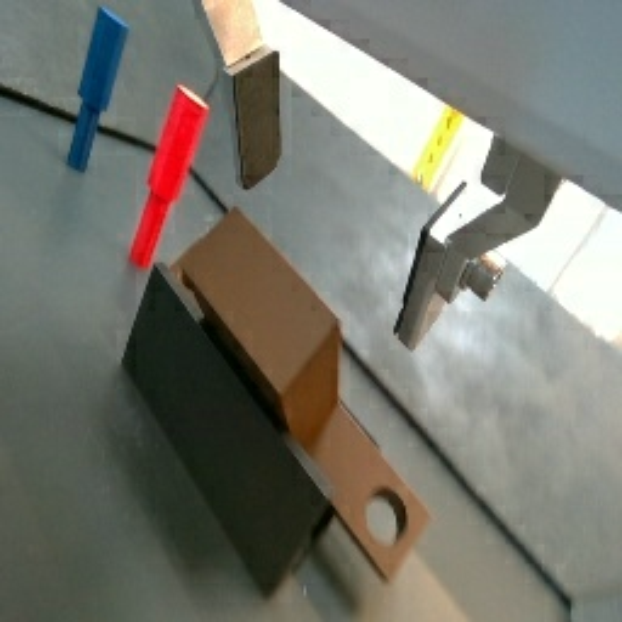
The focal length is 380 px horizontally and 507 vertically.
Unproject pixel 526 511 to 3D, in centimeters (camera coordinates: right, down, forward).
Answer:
(19.1, 12.8, 32.4)

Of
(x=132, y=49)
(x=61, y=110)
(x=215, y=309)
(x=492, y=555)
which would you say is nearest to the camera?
(x=215, y=309)

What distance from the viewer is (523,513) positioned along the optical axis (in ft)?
1.061

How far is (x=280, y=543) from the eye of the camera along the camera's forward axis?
156mm

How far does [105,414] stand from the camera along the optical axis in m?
0.177

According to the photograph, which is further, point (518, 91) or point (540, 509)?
point (540, 509)

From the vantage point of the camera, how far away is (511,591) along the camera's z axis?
26.8 centimetres

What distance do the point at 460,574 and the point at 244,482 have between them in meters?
0.171

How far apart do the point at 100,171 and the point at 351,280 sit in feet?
0.861

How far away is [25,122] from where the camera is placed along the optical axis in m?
0.334

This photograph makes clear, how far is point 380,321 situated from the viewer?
1.313 feet

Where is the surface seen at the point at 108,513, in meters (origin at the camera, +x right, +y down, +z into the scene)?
(-0.076, 0.059, 0.147)

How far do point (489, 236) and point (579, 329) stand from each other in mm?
382

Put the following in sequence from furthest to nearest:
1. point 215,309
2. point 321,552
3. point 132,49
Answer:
point 132,49 → point 321,552 → point 215,309

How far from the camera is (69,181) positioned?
30.7cm

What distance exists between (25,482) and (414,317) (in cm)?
14.5

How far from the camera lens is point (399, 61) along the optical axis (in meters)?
0.069

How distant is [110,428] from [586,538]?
0.369m

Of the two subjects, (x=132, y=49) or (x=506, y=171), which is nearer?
(x=506, y=171)

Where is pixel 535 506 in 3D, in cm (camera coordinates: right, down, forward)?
(20.1, 12.5, 32.6)

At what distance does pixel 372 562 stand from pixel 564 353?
0.316m

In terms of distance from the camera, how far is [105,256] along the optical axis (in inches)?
10.40

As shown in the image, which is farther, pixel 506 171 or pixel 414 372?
pixel 414 372
